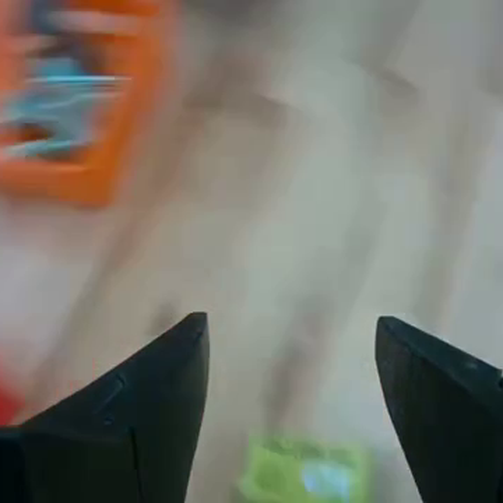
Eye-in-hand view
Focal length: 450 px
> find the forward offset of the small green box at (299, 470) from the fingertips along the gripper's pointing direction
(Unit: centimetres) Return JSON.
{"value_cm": 6.9}
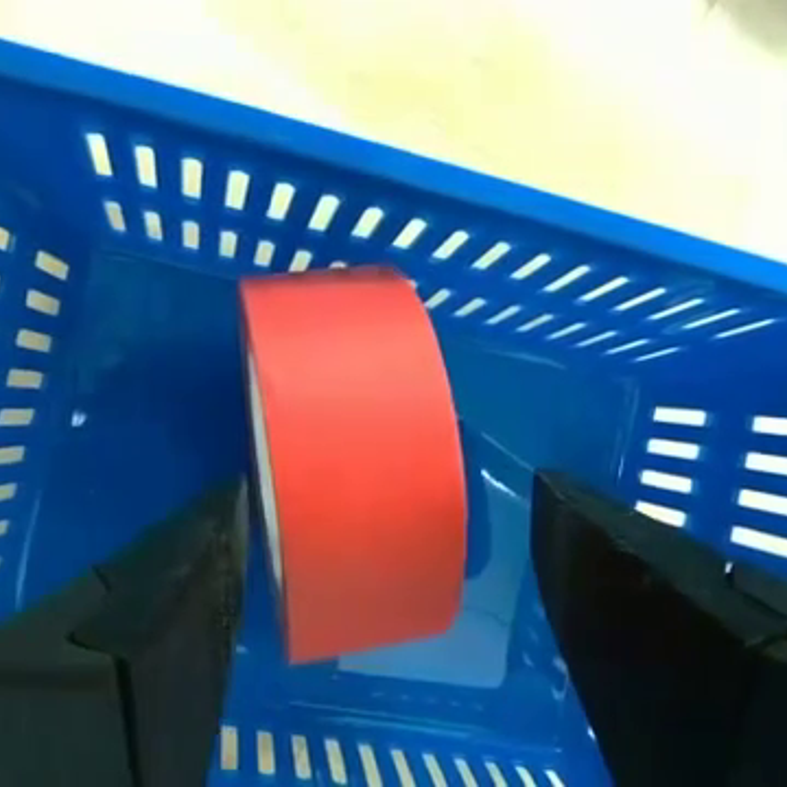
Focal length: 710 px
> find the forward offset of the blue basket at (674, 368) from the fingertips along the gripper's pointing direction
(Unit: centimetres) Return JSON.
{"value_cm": 5.0}
